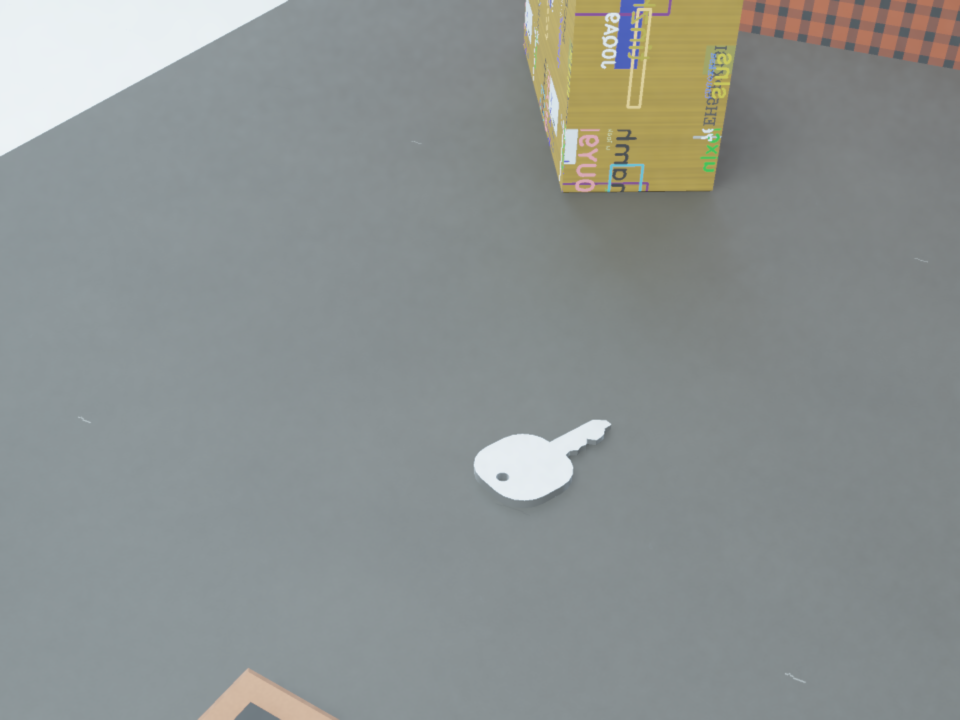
1. which is deeper point column 538, row 28 or the key located at column 533, row 465
point column 538, row 28
2. Point column 557, row 30 or point column 216, row 375, which one's closer?
point column 216, row 375
3. What's the straight distance from point column 538, row 28 over to the key located at column 533, row 465 in inches?
approximately 11.2 inches
4. For this image, determine the depth of point column 559, row 162. (in inches)
approximately 19.1 inches
5. Which is more close to camera, point column 22, row 683 or point column 166, row 143?
point column 22, row 683
6. Is distance camera to point column 531, row 99 smaller than 16 inches? True or false?
false
